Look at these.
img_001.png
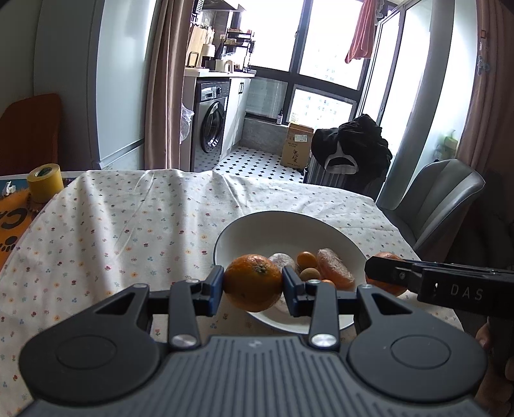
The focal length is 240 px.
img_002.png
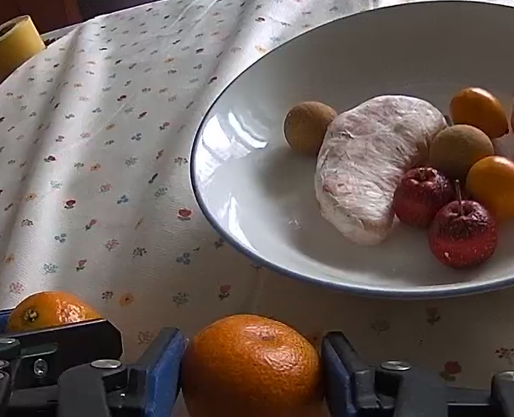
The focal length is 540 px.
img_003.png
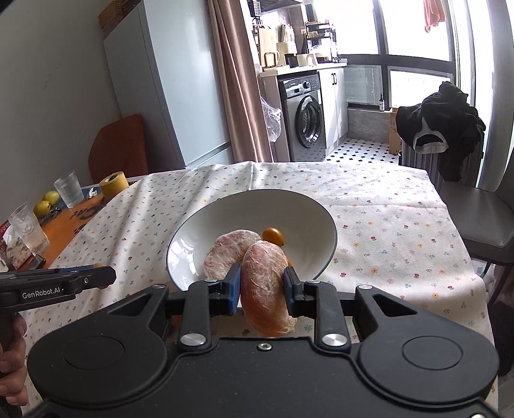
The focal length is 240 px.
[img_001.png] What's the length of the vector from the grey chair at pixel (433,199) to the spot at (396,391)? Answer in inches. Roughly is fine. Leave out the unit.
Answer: 49
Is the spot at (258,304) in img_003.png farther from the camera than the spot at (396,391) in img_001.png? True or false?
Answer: True
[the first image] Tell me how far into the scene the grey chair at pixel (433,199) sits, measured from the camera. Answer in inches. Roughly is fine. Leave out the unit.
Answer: 37
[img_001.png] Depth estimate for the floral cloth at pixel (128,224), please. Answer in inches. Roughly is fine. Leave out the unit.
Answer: 13
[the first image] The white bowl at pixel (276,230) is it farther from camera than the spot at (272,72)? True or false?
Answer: False
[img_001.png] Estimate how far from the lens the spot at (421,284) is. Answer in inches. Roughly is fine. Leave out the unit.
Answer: 4
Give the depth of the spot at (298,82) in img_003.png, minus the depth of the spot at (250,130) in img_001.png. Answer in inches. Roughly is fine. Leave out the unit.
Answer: -45
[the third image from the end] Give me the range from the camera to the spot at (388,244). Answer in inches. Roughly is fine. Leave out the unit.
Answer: 16
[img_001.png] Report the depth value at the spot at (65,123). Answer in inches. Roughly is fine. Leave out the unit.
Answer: 28
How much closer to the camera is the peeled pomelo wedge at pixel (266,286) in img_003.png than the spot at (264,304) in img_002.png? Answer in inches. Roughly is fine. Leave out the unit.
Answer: 4
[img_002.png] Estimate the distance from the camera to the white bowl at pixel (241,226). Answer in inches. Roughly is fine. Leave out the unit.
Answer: 8
